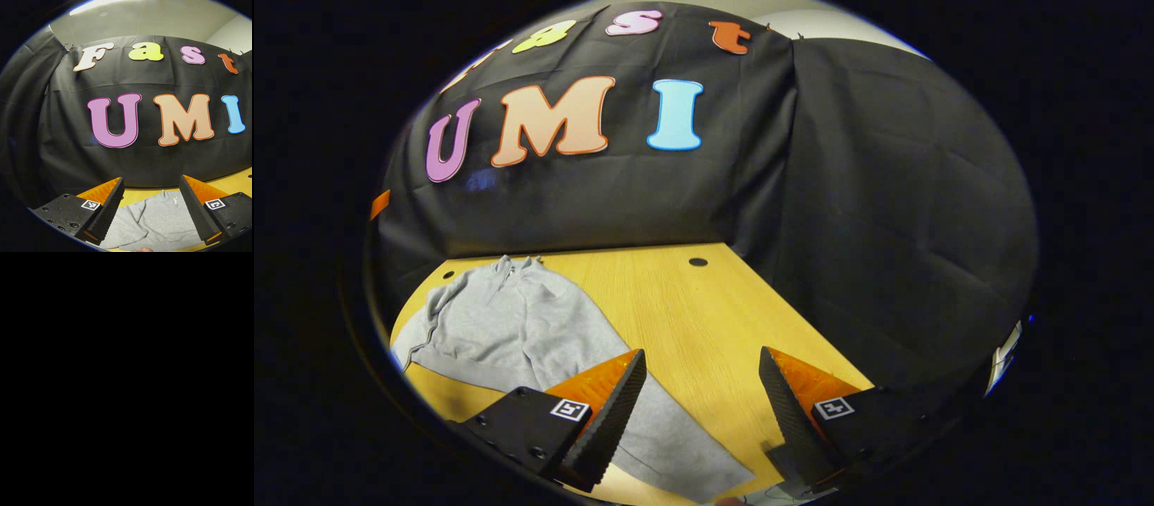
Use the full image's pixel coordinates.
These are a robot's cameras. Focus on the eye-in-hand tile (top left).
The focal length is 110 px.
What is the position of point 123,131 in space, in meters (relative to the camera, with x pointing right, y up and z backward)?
(-0.016, -0.034, -0.583)

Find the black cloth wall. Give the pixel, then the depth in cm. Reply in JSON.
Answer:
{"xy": [152, 157], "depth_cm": 55.0}

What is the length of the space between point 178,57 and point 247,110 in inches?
26.09

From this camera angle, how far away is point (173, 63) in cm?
58.0

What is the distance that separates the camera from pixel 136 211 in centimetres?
34.1

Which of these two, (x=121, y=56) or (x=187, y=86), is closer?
(x=187, y=86)

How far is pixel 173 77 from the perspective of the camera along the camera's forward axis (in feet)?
1.857

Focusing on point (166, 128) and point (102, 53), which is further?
point (102, 53)

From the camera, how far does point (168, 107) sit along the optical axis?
0.539 meters

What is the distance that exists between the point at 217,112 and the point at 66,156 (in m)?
0.972

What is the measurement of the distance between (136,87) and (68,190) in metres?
0.870

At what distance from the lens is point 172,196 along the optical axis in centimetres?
41.6

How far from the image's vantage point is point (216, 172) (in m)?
0.459

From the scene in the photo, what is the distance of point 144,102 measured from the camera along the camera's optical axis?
56.8 centimetres

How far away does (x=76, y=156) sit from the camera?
62.9 cm

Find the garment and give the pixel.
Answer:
[155, 220]

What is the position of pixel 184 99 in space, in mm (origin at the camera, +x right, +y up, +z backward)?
(315, 170, -537)

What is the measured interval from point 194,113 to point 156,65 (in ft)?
1.363
